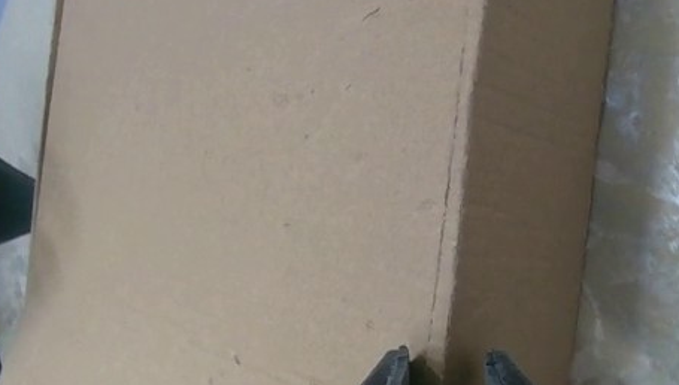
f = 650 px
I'm trying to figure out how much farther back the point at x=21, y=75 is than the point at x=673, y=209. Any idea? Use a full sentence.

Along the optical axis, the point at x=21, y=75 is offset behind the point at x=673, y=209 by 42.9 centimetres.

What is the distance between the camera and the point at x=521, y=3? Use a full sentence.

The point at x=521, y=3 appears at a camera distance of 15.3 centimetres.

Is the point at x=470, y=133 nearer to the camera than the point at x=152, y=220, or the other way round? Use a full sentence.

Checking the point at x=152, y=220 against the point at x=470, y=133, the one with less depth is the point at x=470, y=133.

